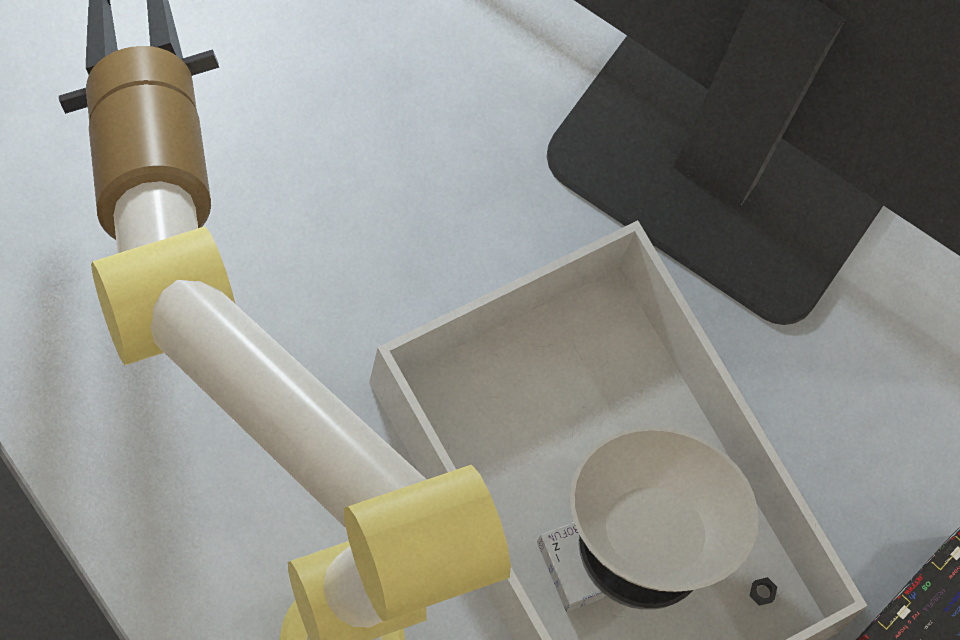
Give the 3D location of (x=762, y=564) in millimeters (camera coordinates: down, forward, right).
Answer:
(165, 1887, 191)

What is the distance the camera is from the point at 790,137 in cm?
188.9

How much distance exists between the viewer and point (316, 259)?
192.7cm

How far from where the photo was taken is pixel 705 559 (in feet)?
5.96

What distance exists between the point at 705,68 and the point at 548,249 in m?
0.17

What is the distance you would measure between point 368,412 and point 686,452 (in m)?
0.22

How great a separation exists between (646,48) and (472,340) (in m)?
0.23

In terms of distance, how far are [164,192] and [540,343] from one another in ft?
1.30

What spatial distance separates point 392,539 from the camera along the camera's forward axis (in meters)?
1.38

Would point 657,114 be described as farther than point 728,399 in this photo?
Yes

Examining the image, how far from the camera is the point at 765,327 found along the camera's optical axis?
1947 millimetres

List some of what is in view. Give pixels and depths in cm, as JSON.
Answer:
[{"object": "nut", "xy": [768, 585], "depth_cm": 187.7}]

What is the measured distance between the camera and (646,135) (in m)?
1.98

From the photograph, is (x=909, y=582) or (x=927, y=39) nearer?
(x=927, y=39)

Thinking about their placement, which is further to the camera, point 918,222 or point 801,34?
point 918,222

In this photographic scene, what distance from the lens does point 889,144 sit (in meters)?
1.82

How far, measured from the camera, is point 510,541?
187.2 centimetres

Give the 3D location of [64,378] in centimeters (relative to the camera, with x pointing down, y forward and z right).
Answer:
(3.9, 187.8, -28.0)
